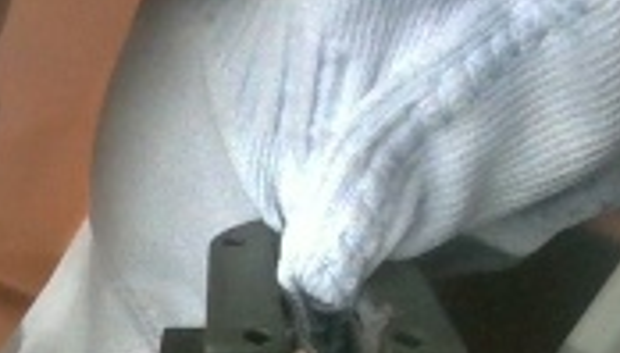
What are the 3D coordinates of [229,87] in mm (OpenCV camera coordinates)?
(-11, -11, 102)

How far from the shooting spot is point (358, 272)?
0.093m

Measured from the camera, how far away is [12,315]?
221 mm

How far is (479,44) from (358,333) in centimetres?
3.6

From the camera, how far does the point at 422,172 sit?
0.312ft

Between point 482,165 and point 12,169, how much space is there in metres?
0.172

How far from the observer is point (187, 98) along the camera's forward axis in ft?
0.354

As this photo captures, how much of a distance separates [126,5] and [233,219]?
0.475 feet

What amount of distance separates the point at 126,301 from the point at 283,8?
0.057 metres

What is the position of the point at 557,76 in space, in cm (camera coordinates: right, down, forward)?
(2.8, -1.1, 9.4)

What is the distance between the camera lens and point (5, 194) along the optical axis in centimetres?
22.9

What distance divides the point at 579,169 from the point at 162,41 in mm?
58

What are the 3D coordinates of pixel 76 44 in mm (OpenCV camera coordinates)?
(-70, -39, 229)

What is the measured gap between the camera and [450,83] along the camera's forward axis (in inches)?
3.63

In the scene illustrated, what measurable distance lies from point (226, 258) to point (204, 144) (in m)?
0.019

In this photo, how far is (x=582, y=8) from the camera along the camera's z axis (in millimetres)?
91

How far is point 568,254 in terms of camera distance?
0.529ft

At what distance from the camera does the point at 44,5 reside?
219mm
